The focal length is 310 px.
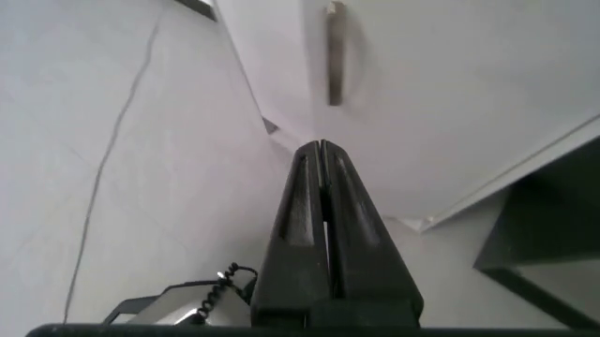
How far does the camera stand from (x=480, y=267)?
2.504 ft

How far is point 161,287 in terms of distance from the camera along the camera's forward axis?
91.0 centimetres

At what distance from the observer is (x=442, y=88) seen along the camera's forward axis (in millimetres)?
333

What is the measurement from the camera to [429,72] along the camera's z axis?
1.060 feet

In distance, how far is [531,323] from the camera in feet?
2.419

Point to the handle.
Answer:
(335, 51)

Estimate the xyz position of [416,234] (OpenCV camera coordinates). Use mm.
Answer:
(331, 188, 852)

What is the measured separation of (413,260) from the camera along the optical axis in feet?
2.735

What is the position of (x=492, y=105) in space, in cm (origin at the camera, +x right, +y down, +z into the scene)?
(20.0, -6.4, 31.2)

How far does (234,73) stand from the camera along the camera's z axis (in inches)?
44.81

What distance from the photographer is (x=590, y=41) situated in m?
0.213
